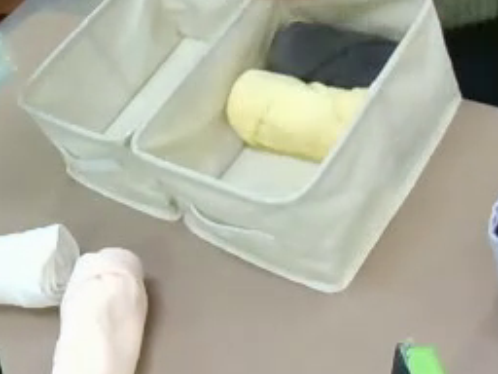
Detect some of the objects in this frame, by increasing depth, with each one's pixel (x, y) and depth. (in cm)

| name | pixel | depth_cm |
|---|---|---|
| dark gray rolled towel | [327, 55] | 75.3 |
| yellow rolled towel | [271, 112] | 75.3 |

